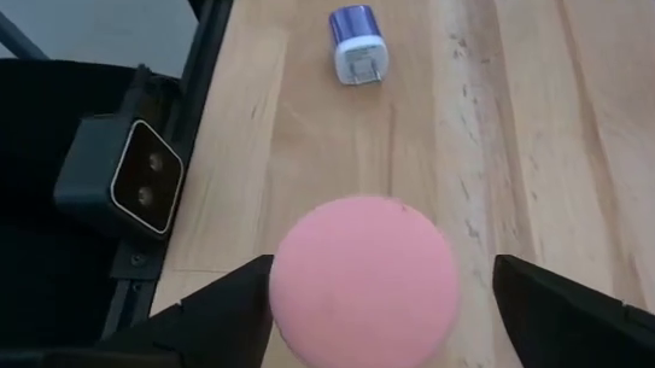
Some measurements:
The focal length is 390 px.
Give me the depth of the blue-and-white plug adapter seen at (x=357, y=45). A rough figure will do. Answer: Around 0.22 m.
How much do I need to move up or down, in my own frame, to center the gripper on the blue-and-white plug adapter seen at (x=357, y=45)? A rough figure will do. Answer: Offset is 0.06 m up.
